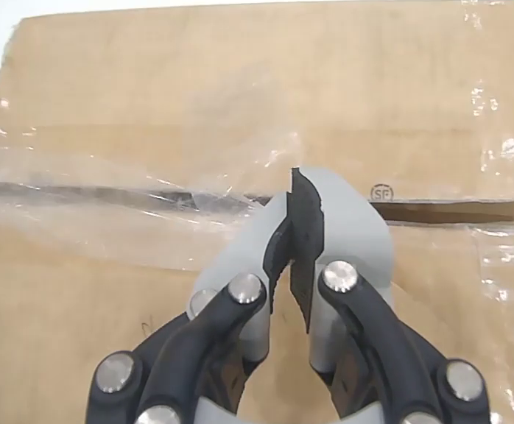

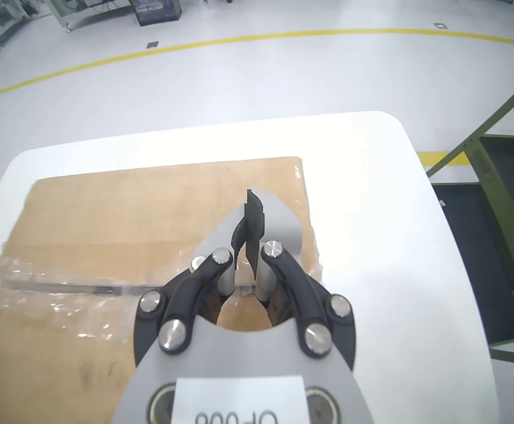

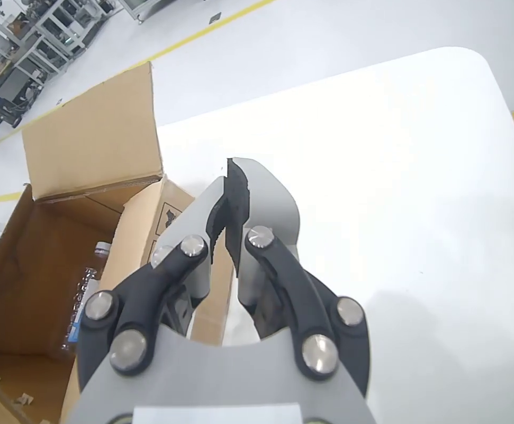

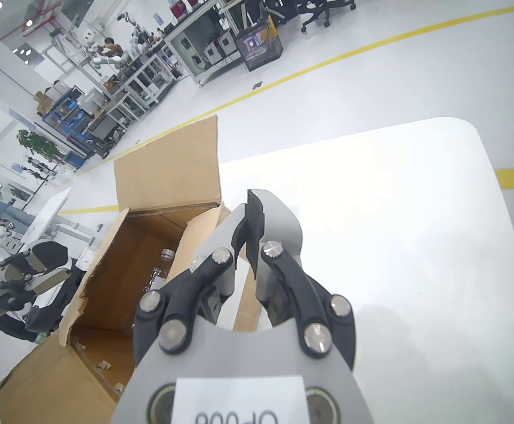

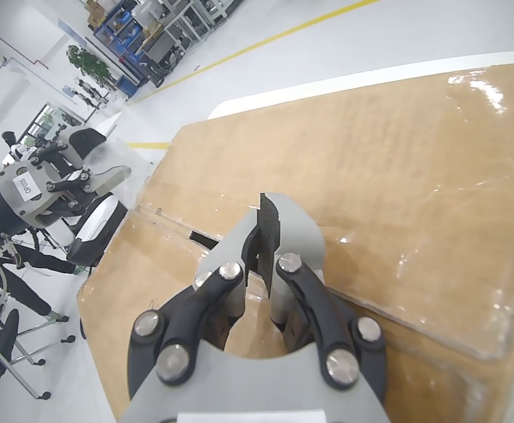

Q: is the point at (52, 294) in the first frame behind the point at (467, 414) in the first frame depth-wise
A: yep
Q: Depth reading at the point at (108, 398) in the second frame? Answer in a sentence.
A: The point at (108, 398) in the second frame appears at a camera distance of 12.4cm.
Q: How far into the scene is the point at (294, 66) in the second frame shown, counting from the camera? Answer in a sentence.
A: From the look of it, the point at (294, 66) in the second frame shown is 151.1cm from the camera.
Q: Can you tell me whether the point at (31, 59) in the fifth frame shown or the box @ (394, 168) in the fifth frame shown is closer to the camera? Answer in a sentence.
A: Out of the point at (31, 59) in the fifth frame shown and the box @ (394, 168) in the fifth frame shown, closest to the camera is the box @ (394, 168) in the fifth frame shown.
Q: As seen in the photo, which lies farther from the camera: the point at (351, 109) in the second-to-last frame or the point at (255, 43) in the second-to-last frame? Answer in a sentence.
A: Comparing the point at (255, 43) in the second-to-last frame and the point at (351, 109) in the second-to-last frame, the more distant object is the point at (255, 43) in the second-to-last frame.
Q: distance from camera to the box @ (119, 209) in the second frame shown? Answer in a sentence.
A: The distance from the camera to the box @ (119, 209) in the second frame shown is 18.4cm.
